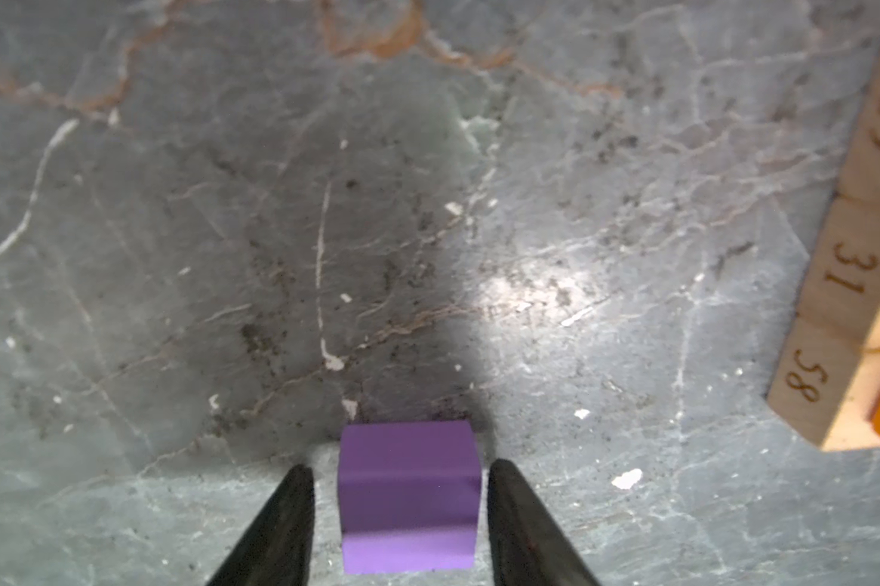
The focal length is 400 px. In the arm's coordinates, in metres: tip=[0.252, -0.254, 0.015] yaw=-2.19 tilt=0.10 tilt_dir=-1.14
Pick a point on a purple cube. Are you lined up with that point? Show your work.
Purple cube: pixel (408, 465)
Going straight down, the gripper lands at: (397, 492)
Error right in the picture: about 0.002 m
Error up in the picture: about 0.015 m
Picture right, in the arm's axes = (cos(yaw), sin(yaw)) = (cos(-2.19), sin(-2.19)) = (-0.580, -0.814)
Picture up, in the arm's axes = (-sin(yaw), cos(yaw)) = (0.814, -0.580)
Move = error right * picture right + error up * picture up = 0.002 * (-0.580, -0.814) + 0.015 * (0.814, -0.580) = (0.011, -0.010) m
Goal = tip + move = (0.252, -0.254) + (0.011, -0.010) = (0.263, -0.264) m
Distance to move = sqrt(0.011^2 + (-0.010)^2) = 0.015 m
Lined up (within 0.02 m)? 0.015 < 0.02, so yes
